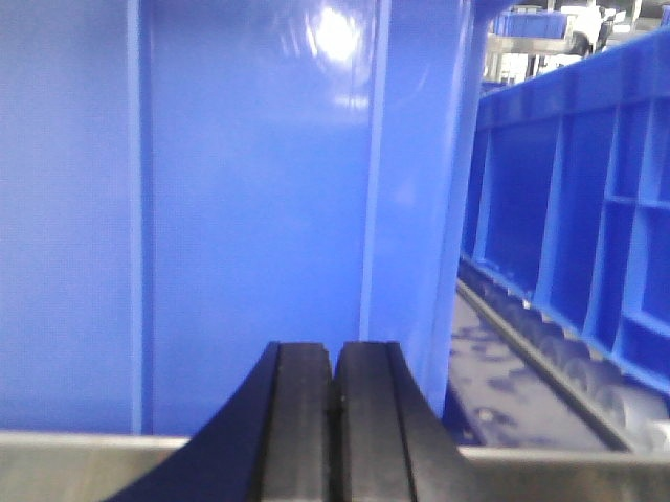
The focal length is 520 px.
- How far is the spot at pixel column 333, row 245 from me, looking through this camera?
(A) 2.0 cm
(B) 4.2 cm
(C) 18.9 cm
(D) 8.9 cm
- C
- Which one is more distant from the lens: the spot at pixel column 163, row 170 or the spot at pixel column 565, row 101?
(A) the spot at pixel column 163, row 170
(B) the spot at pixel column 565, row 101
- B
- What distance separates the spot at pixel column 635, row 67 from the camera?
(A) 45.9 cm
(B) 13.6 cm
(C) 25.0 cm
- C
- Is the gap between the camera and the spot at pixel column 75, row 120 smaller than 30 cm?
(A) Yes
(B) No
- A
